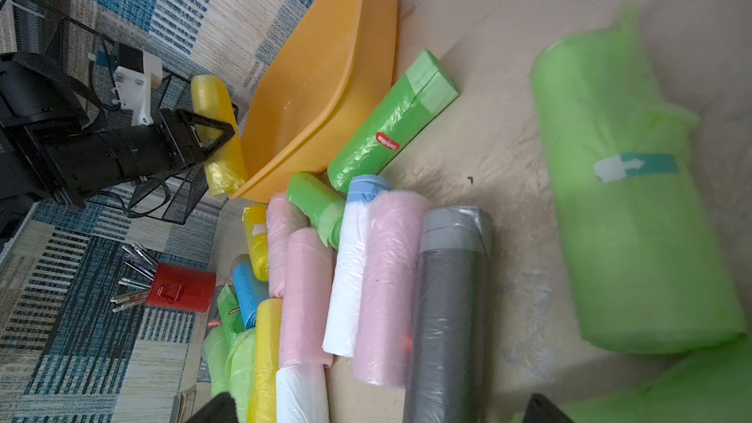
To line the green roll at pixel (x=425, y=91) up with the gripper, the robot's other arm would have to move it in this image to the left.
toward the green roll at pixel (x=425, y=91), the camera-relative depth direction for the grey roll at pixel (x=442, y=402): farther
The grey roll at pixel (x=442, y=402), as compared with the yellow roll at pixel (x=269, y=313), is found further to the right in the image.
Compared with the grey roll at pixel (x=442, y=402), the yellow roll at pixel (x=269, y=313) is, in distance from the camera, farther.
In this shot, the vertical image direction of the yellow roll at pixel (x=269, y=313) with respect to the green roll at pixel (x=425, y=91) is down.
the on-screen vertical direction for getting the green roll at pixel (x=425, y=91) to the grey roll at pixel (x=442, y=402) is down
